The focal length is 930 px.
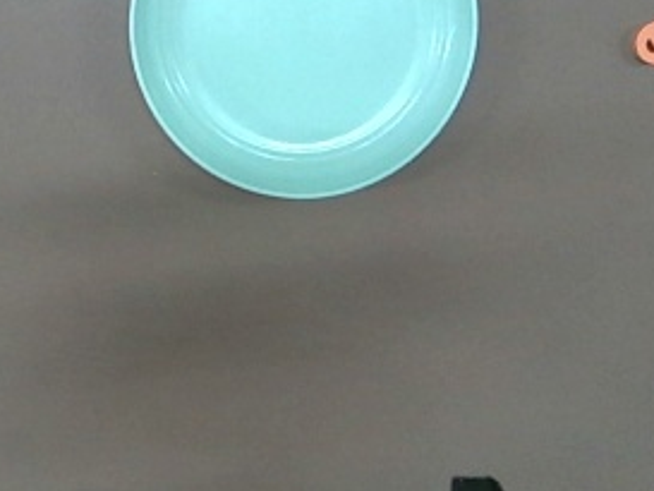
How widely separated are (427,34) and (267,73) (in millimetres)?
96

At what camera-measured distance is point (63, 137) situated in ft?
1.80

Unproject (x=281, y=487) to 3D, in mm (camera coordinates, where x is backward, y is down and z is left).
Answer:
(-630, 158, 31)

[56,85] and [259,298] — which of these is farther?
[259,298]

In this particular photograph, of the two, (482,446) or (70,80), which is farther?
(482,446)

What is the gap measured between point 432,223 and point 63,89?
24.0 centimetres

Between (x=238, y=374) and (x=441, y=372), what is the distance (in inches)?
5.13

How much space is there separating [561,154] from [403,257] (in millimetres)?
115

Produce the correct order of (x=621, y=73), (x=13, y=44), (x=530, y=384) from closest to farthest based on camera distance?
(x=13, y=44), (x=621, y=73), (x=530, y=384)

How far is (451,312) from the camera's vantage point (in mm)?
603

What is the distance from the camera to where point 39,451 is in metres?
0.61

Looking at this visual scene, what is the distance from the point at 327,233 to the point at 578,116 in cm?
16.8

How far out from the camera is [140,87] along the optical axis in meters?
0.53

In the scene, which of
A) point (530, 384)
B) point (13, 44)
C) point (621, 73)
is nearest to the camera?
point (13, 44)

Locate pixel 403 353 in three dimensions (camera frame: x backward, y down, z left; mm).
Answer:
(-609, 67, -47)

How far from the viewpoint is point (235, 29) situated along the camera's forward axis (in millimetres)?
531

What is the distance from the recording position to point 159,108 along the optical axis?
1.730 feet

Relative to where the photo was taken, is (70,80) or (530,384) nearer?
(70,80)

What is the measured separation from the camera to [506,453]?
2.088 ft

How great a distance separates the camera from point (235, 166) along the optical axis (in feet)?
1.79

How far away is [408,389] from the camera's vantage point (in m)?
0.62

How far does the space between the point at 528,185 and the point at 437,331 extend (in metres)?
0.11

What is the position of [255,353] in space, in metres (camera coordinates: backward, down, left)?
(-0.600, 0.068, 0.047)
